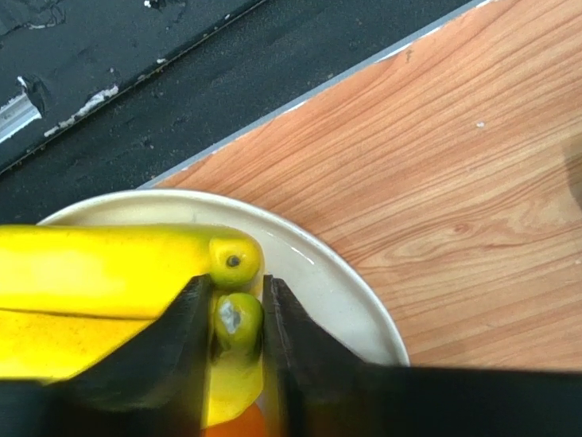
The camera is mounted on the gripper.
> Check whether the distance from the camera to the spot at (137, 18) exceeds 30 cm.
No.
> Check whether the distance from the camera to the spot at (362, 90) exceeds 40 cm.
No.
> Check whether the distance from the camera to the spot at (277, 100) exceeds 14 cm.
Yes.
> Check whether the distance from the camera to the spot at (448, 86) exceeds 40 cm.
No.
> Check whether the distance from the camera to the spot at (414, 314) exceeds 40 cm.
No.
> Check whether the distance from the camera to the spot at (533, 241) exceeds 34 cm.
No.
